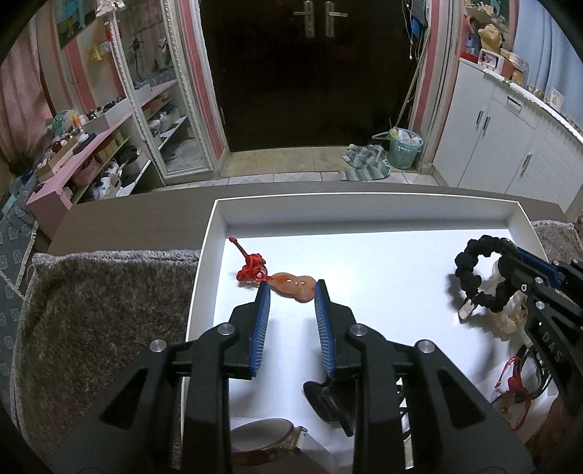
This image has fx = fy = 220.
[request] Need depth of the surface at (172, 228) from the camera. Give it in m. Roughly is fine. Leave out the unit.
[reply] 0.20
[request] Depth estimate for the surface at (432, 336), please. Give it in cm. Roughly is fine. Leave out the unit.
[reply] 13
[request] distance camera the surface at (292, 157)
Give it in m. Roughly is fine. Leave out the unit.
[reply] 1.60
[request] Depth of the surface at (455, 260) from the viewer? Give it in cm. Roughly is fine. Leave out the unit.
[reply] 15
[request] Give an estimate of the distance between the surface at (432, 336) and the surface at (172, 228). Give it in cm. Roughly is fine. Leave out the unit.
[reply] 25
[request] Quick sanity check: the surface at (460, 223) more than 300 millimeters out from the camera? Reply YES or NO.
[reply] NO
